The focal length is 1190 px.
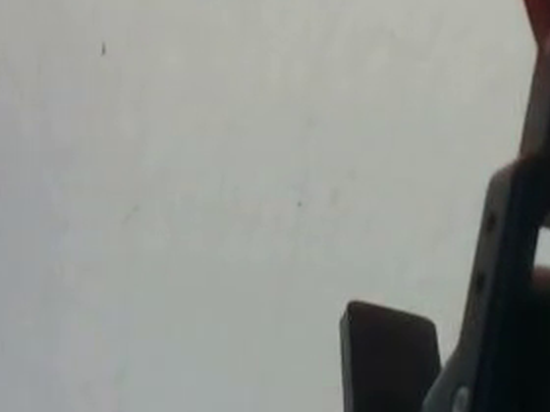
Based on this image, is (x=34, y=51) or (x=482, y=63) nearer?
(x=34, y=51)

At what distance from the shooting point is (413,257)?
610mm

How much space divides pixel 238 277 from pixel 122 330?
63 millimetres

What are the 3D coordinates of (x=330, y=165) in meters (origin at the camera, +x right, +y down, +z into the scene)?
(0.026, -0.019, 0.566)

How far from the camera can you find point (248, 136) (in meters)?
0.547

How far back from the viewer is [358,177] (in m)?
0.574

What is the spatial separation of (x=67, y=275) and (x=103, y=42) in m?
0.119

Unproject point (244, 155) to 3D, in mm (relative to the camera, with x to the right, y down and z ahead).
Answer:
(-14, -23, 552)

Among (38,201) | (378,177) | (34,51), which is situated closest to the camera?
(34,51)

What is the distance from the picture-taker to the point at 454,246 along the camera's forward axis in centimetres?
61.2

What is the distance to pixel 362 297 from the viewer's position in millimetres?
616

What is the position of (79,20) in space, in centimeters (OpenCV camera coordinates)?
(-7.9, -7.4, 49.8)

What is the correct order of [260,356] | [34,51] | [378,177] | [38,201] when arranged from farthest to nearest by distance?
1. [260,356]
2. [378,177]
3. [38,201]
4. [34,51]

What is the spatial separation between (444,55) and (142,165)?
0.478 feet

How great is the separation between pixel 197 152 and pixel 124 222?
0.159 ft

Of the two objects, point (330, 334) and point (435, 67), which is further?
point (330, 334)

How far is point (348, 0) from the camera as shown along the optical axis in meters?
0.522

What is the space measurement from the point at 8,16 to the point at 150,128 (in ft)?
0.254

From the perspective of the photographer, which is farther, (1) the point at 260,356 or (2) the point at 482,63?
(1) the point at 260,356

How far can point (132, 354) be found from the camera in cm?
60.0

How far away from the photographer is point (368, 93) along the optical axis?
1.801ft

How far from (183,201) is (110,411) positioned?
0.132m

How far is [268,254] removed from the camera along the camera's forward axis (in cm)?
58.6
